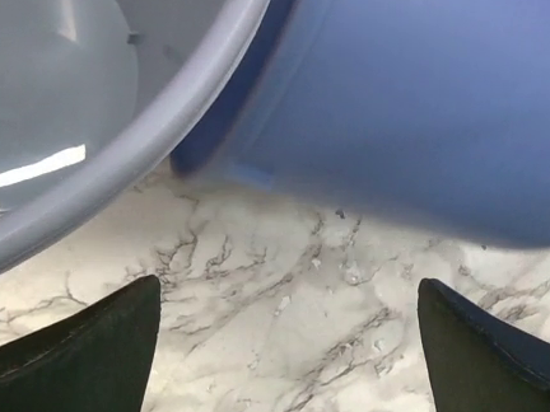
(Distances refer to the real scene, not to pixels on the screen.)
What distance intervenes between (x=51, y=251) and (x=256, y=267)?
0.480 feet

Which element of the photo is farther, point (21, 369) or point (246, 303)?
point (246, 303)

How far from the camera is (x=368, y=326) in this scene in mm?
422

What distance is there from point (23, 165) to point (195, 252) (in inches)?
5.11

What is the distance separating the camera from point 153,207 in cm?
37.3

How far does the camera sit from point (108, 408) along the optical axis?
0.111 meters

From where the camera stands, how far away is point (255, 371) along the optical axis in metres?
0.392

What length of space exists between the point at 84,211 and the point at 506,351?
0.084 meters

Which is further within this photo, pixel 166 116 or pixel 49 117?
pixel 49 117

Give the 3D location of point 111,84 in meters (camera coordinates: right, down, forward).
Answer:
(-0.114, -0.085, 0.359)

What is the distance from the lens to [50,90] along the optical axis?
1.156 feet

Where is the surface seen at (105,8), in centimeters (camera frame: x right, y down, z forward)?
(-11.4, -13.3, 34.9)

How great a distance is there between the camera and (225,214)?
15.29 inches

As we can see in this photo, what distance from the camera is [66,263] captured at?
0.354 metres

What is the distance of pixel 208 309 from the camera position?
38.2 centimetres

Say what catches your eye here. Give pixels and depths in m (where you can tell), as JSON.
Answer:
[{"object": "grey bowl", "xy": [40, 80], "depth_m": 0.350}, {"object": "blue container", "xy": [472, 80]}]

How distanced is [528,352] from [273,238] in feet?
1.042
